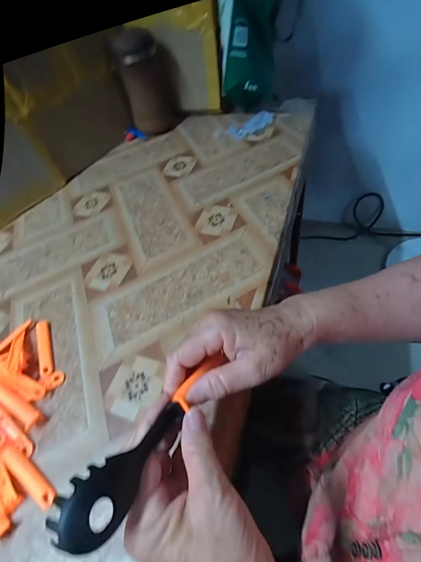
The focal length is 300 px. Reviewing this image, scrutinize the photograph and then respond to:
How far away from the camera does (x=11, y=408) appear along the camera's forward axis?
1.017ft

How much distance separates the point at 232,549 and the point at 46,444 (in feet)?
0.69

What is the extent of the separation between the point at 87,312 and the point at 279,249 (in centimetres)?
27.1

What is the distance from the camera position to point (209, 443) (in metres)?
0.21

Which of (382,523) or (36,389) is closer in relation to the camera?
(382,523)

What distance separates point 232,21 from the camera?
22.65 inches

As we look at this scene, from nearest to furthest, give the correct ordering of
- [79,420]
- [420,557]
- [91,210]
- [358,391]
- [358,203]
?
[420,557]
[79,420]
[358,391]
[91,210]
[358,203]

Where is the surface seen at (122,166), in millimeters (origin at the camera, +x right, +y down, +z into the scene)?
(-182, -237, 627)

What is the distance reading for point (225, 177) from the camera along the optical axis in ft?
1.78

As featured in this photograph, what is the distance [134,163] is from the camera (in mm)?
625

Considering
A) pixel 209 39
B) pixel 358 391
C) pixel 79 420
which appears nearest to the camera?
pixel 79 420

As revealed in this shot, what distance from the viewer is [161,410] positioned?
220 millimetres

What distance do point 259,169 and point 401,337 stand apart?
35.7 centimetres

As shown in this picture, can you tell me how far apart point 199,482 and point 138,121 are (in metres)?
0.70

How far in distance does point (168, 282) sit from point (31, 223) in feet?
0.99

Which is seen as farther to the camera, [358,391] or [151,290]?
[358,391]

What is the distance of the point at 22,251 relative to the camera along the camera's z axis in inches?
18.88

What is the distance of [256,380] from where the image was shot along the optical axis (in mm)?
233

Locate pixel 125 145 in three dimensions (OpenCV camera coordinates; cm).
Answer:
(-18.6, -29.7, 66.5)

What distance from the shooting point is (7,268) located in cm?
45.9

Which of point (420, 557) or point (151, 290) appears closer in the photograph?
point (420, 557)

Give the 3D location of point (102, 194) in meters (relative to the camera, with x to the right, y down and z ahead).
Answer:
(-0.199, -0.160, 0.559)

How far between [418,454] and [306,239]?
141.2 cm
